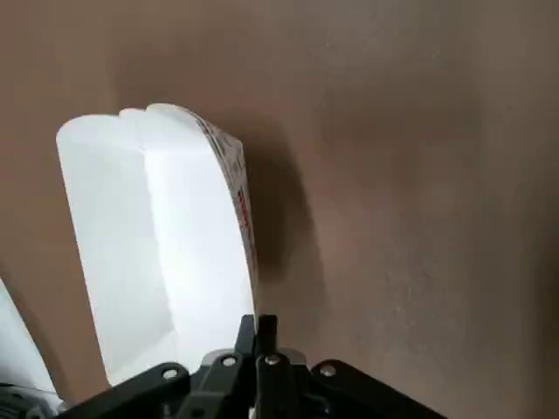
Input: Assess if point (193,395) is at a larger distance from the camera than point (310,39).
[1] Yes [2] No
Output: 2
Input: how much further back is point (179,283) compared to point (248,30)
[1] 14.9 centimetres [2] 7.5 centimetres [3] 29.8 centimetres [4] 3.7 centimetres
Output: 4
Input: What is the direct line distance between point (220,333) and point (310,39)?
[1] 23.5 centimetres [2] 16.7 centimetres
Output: 2
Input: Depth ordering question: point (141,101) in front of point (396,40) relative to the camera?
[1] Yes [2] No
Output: 2
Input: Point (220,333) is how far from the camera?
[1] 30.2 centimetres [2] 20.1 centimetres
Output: 2
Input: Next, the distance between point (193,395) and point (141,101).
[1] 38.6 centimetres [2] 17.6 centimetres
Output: 2
